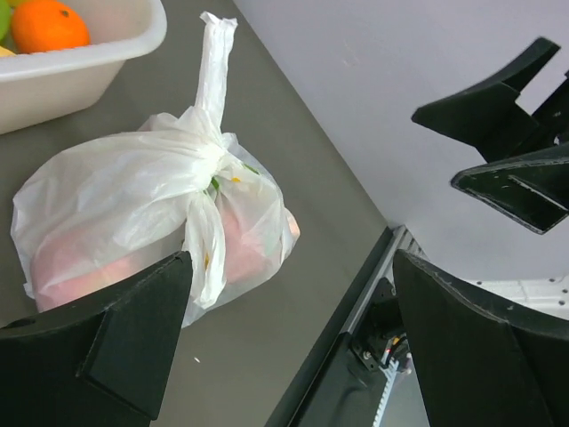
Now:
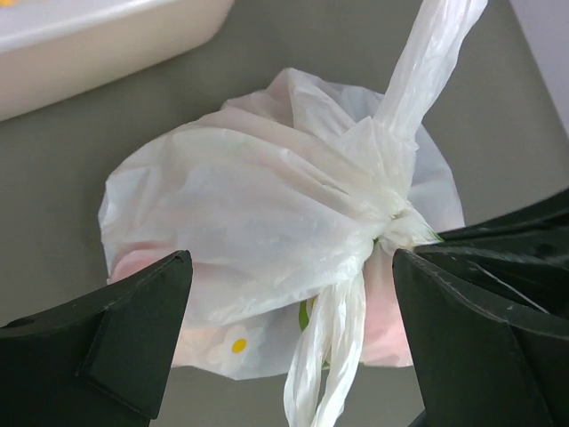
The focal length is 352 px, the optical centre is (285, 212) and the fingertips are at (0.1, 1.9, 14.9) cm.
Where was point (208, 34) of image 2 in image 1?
[93, 100]
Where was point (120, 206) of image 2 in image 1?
[28, 212]
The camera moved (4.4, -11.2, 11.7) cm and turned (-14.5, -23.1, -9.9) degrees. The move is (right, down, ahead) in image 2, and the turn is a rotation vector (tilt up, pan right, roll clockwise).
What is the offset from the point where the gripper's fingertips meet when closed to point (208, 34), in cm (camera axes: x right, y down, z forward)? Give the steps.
In image 1: (93, 100)
Lens distortion: small
Without the rotation = (93, 100) rotated by (14.5, 23.1, 9.9) degrees = (267, -10)
Shift in x = 267 − 208 = 59 px
Pixels from centre = 267 − 285 = -18 px
Depth = (focal length × move right − pixels from centre × move ahead) / shift = (352 × 4.4 − (-18) × 11.7) / 59 = (1548.8 − (-210.6)) / 59 = 1759.4 / 59 = 29.8 cm
Right of the camera = (x − centre x) × depth / focal length = (208 − 285) × 29.8 / 352 = -6.5 cm
Down from the camera = (y − centre y) × depth / focal length = (34 − 212) × 29.8 / 352 = -15.1 cm
Offset = (right, down, depth) − fingertips = (-6.5, -15.1, 29.8) − (0.1, 1.9, 14.9) = (-6.6, -17.0, 14.9) cm
Between the fingers? no
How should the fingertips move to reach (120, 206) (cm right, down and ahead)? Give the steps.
In image 1: (28, 212)
Lens distortion: small
Without the rotation = (28, 212) rotated by (14.5, 23.1, 9.9) degrees = (208, 101)
Shift in y = 101 − 206 = -105 px
Pixels from centre = 101 − 212 = -111 px
Depth = (focal length × move down − pixels from centre × move ahead) / shift = (352 × (-11.2) − (-111) × 11.7) / (-105) = (-3942.4 − (-1298.7)) / (-105) = -2643.7 / (-105) = 25.2 cm
Right of the camera = (x − centre x) × depth / focal length = (120 − 285) × 25.2 / 352 = -11.8 cm
Down from the camera = (y − centre y) × depth / focal length = (206 − 212) × 25.2 / 352 = -0.4 cm
Offset = (right, down, depth) − fingertips = (-11.8, -0.4, 25.2) − (0.1, 1.9, 14.9) = (-11.9, -2.3, 10.3) cm
Between the fingers? no
